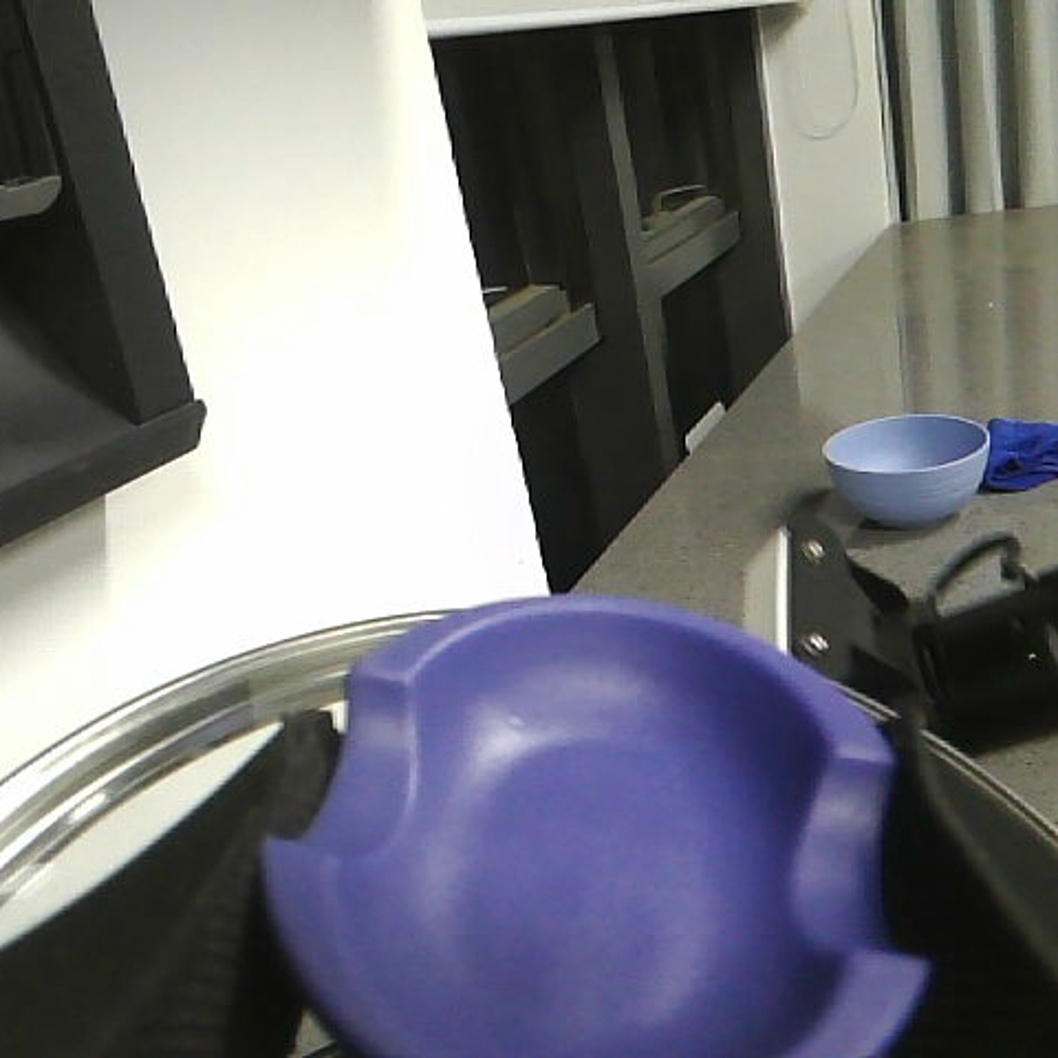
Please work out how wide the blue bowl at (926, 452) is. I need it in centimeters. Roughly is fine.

13 centimeters

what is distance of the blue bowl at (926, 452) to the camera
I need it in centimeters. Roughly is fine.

100 centimeters

